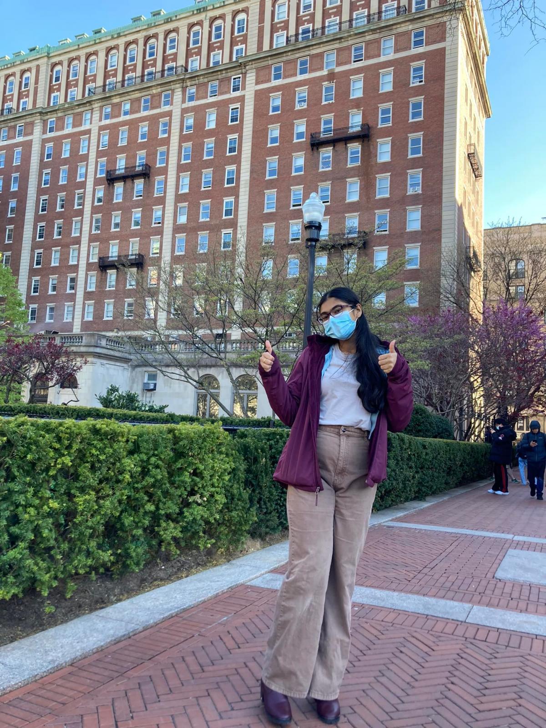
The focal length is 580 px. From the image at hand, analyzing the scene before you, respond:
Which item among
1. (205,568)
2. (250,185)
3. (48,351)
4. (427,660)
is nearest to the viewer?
(427,660)

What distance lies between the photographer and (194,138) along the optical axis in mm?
48188

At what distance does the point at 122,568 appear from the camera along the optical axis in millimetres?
4660

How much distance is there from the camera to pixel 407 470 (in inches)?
445

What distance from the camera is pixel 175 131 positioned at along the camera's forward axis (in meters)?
48.9

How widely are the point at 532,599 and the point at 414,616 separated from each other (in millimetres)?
1357

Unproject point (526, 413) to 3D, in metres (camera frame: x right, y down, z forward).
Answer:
(16.11, 3.16, 36.81)

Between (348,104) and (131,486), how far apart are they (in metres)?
43.5

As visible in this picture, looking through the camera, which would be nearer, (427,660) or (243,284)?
(427,660)

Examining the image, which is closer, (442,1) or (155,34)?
(442,1)

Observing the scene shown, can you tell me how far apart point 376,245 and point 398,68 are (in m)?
13.1

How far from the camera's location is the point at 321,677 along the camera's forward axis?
2.88 m

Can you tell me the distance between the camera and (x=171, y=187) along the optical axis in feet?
158

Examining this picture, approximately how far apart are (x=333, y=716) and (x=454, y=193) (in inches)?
1526

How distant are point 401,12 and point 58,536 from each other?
46.8 meters

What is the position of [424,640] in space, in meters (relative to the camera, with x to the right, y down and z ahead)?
(1.02, 1.87, 3.92)

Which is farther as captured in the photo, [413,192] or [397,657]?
[413,192]

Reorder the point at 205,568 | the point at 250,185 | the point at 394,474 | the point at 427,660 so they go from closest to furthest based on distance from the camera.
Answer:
the point at 427,660 → the point at 205,568 → the point at 394,474 → the point at 250,185

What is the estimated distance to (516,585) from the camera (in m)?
5.57

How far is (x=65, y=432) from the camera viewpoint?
4.04m

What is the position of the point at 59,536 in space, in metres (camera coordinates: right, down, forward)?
(-1.47, 1.19, 4.00)

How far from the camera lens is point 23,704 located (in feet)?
9.49

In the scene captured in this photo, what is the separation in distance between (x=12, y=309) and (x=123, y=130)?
21659mm
